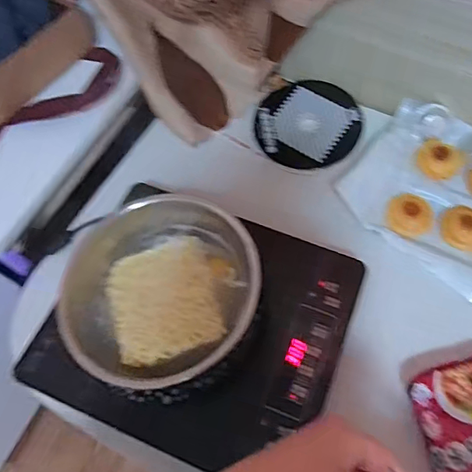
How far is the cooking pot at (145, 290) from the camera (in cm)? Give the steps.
Opposite edges: (57, 293), (261, 293)
Actual size ≈ 23.5 cm
Size in the image = 261 - 57 = 204 px
Focal length ≈ 490 px
Distance = focal length × actual size / size in the image = 490 × 23.5 / 204 = 56.4 cm
